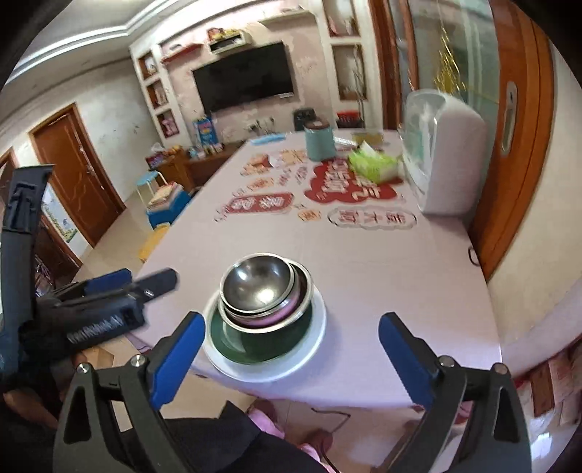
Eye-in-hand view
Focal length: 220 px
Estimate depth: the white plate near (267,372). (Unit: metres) 0.30 metres
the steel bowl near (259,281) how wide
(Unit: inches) 5 inches
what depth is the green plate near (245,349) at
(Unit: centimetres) 31 centimetres
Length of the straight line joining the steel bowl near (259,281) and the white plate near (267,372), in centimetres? 14 centimetres
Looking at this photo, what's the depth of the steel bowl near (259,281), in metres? 0.33 metres
